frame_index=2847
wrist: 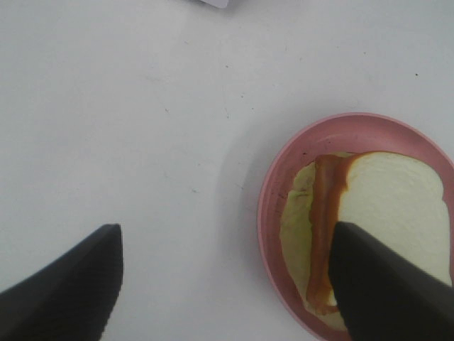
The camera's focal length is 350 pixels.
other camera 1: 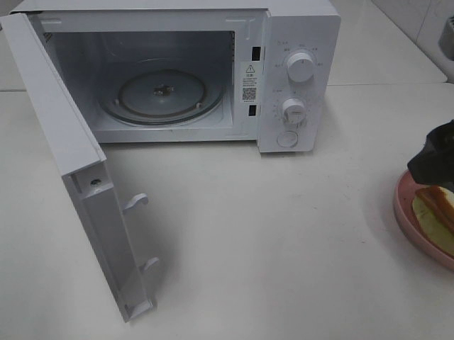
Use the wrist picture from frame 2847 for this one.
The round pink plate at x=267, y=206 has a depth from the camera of 319 mm.
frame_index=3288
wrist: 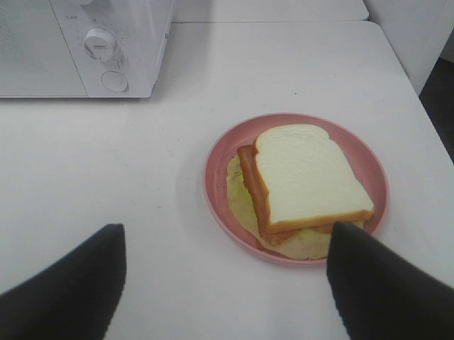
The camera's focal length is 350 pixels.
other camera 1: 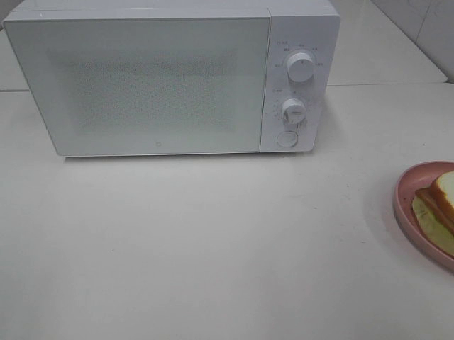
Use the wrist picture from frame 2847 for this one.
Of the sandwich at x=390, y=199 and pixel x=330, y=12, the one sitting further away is pixel x=330, y=12.
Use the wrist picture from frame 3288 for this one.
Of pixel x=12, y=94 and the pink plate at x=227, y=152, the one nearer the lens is the pink plate at x=227, y=152.
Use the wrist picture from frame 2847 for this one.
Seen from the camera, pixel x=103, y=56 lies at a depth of 348 mm.
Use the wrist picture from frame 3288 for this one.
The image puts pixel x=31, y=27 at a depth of 445 mm.
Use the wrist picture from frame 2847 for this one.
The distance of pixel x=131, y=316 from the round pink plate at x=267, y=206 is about 147 mm.
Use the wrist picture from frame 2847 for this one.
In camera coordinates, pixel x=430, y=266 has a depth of 292 mm.
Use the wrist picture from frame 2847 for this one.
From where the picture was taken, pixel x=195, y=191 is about 329 mm away.
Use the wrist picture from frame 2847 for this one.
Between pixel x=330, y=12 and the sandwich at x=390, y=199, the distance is 223 mm.
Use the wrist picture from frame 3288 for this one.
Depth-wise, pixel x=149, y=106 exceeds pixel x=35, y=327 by 473 mm.
